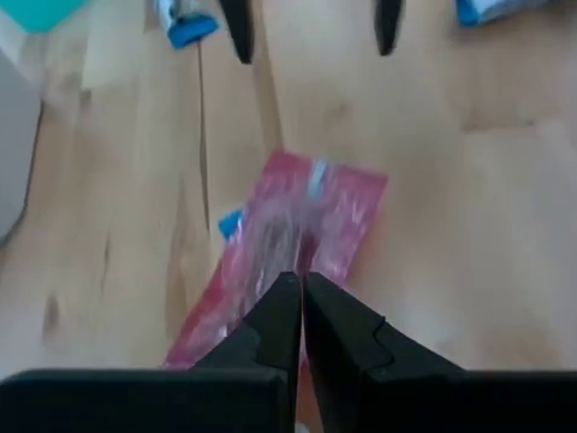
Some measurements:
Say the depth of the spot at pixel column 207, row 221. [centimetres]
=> 19.5 centimetres
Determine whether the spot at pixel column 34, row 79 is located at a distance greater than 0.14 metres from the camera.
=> yes
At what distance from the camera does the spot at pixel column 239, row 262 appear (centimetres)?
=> 16.5 centimetres
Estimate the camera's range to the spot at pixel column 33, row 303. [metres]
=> 0.189 metres
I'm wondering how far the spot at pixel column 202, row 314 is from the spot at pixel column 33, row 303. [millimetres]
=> 101 millimetres
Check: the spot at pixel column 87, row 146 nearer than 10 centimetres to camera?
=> no
